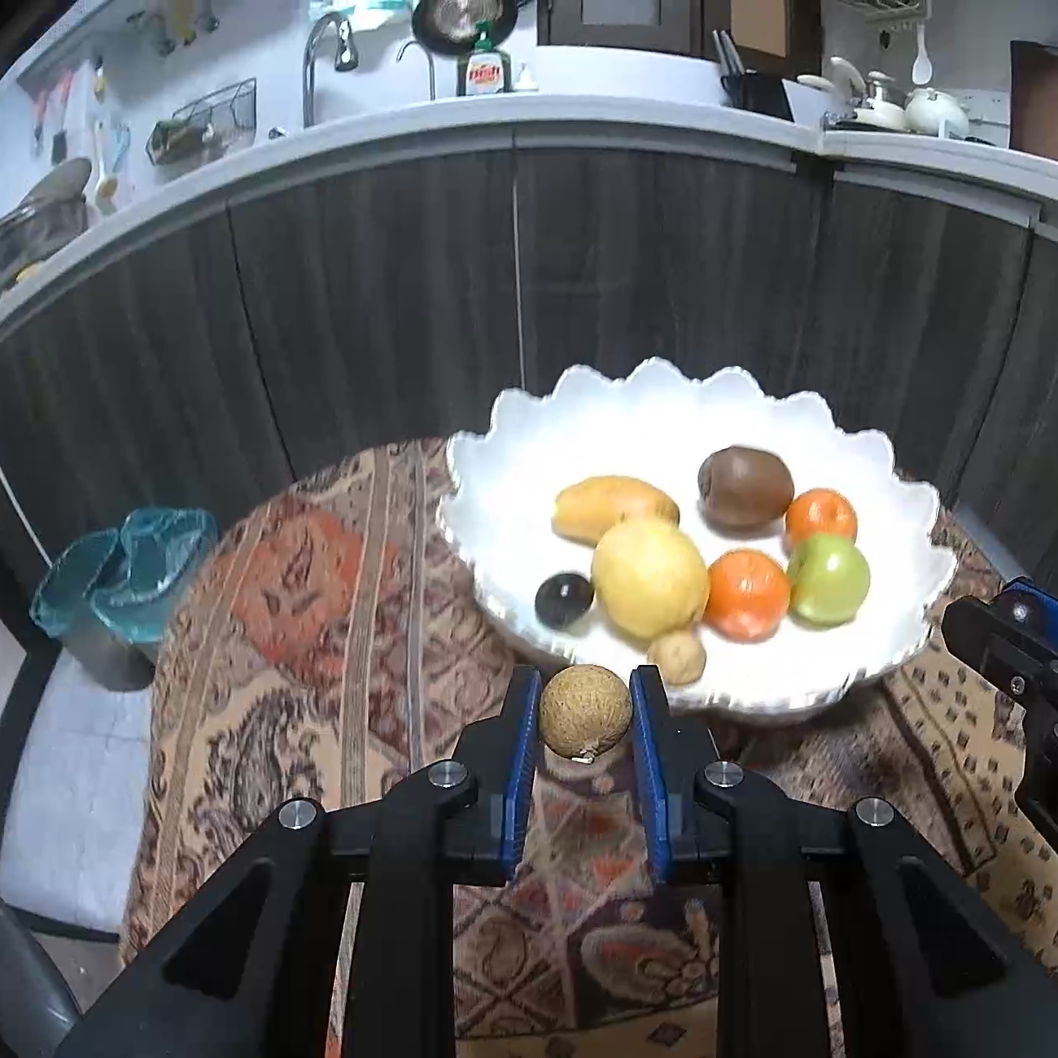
Prompt: Quick check: width of the small round tan fruit at (583, 703)?
Response: 2.3 cm

Prompt: How much distance lies between the white scalloped bowl at (655, 424) and the patterned cloth at (330, 655), point to point?
Response: 27.2 cm

